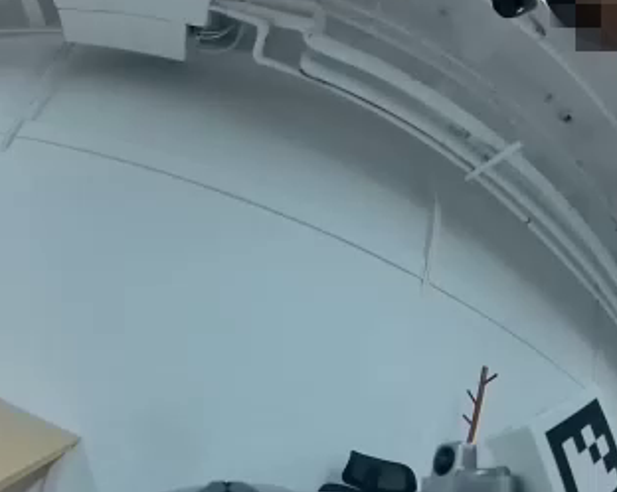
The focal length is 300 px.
How far into the scene is point 277,469, counting from the camera? Reply in plain English.
Answer: Looking through the camera, point 277,469 is about 3.6 feet away.
which one is more distant point 143,356 or point 186,301
Reply in plain English.
Answer: Comparing point 143,356 with point 186,301, the object at greater depth is point 186,301.
Depth reading at point 481,166? Reply in plain English.
Answer: The picture puts point 481,166 at a depth of 5.7 feet.
What is the direct line distance between point 481,166 and point 426,293? Reply in plain English.
Answer: The real-world distance between point 481,166 and point 426,293 is approximately 2.6 feet.
